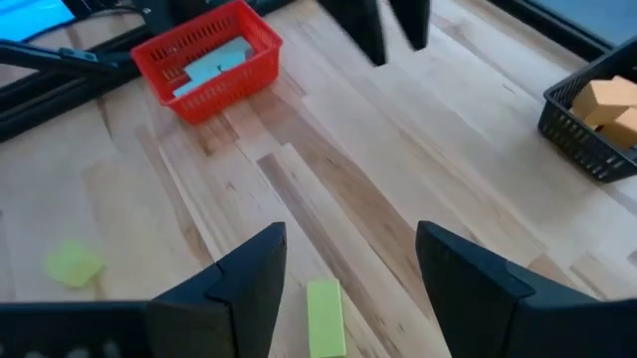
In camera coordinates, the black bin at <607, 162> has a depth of 301 millimetres.
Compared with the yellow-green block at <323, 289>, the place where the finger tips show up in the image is higher.
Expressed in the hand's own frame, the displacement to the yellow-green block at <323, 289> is 12 millimetres left, 134 millimetres down and 136 millimetres forward.
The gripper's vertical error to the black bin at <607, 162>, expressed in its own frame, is 34 millimetres down.
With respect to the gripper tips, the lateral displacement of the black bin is 254 millimetres right.
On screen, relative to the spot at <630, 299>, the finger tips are higher.
